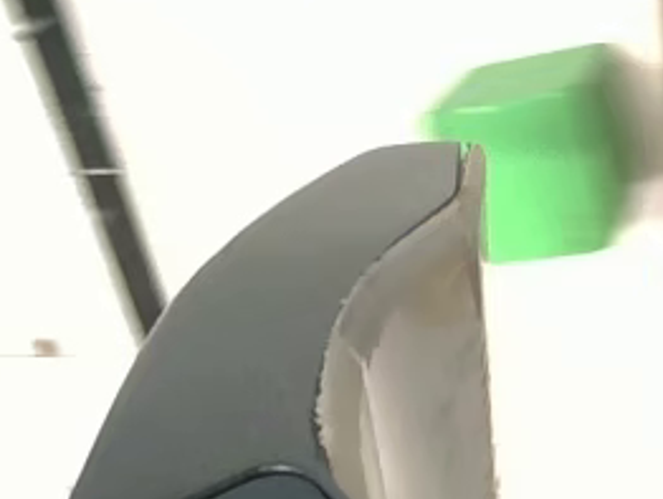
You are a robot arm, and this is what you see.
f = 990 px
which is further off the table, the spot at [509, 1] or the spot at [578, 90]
spot at [578, 90]
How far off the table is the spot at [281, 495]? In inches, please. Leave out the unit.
7.7
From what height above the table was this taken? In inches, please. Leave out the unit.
9.7
